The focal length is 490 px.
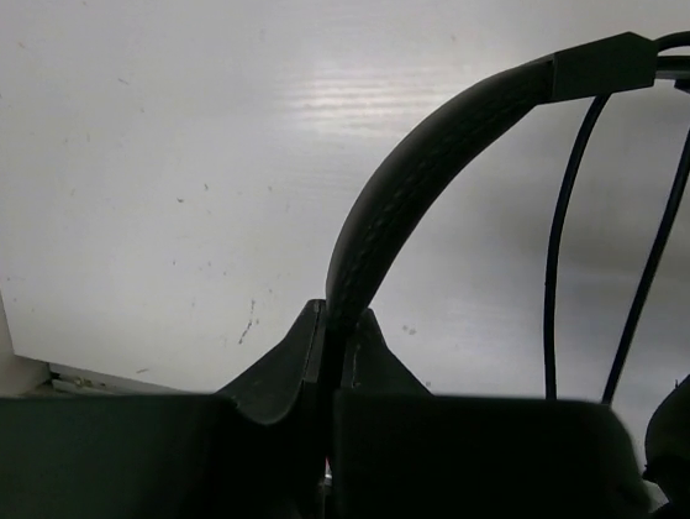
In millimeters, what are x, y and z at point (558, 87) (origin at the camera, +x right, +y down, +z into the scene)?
(48, -39, 106)

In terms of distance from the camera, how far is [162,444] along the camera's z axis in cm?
3.3

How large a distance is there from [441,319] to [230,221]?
16.3 centimetres

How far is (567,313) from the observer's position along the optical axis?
0.284 metres

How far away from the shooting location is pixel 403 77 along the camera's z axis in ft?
0.923

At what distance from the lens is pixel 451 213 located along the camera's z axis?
29.3 centimetres

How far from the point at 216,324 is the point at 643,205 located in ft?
0.984

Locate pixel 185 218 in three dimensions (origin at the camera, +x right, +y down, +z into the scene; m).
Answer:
(-0.117, -0.031, 0.362)

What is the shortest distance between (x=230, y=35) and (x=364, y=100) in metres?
0.100

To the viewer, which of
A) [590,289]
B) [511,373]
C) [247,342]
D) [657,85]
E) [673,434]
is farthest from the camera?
[247,342]

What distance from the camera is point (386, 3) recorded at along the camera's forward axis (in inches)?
10.76

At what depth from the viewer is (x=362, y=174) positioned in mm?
306

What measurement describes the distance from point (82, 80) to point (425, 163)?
349 mm

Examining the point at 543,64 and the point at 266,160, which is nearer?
the point at 543,64

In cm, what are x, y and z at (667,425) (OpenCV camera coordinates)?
(12.0, 6.2, 17.5)

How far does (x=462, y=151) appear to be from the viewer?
0.348 feet

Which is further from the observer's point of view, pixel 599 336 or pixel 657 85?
pixel 599 336

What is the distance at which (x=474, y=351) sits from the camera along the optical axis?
31.1cm

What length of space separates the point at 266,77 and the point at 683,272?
0.889 feet

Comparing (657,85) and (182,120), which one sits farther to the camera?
(182,120)

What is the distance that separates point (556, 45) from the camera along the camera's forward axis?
0.249 m

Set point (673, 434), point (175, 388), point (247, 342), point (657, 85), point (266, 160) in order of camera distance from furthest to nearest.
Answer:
point (175, 388)
point (247, 342)
point (266, 160)
point (657, 85)
point (673, 434)

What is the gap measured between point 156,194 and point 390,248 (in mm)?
299
